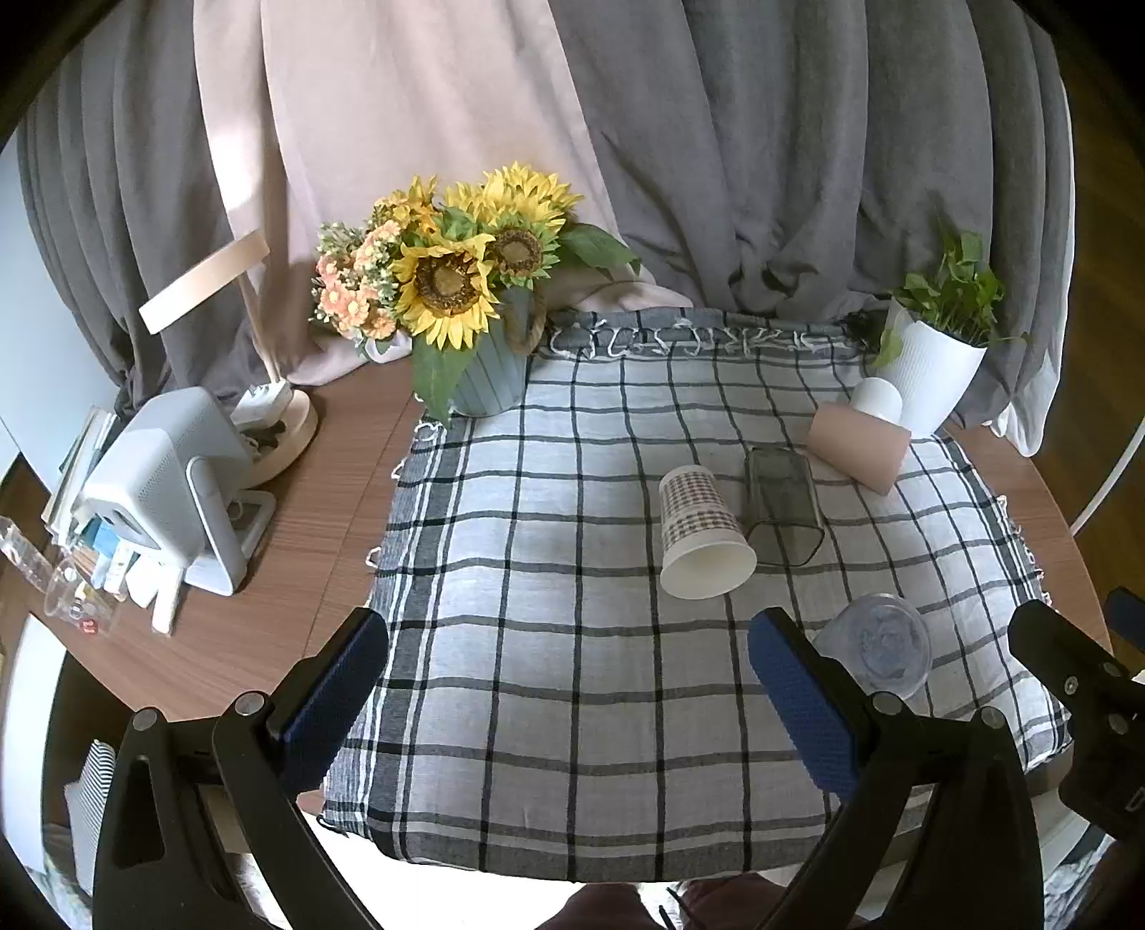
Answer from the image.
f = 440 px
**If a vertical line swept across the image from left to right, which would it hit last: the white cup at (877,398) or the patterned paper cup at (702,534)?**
the white cup

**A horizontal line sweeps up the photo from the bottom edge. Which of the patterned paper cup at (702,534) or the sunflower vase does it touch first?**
the patterned paper cup

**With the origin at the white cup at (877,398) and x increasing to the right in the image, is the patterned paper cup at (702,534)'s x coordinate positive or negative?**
negative

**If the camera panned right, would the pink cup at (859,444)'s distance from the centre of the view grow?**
no

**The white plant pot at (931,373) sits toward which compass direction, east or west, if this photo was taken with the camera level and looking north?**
east

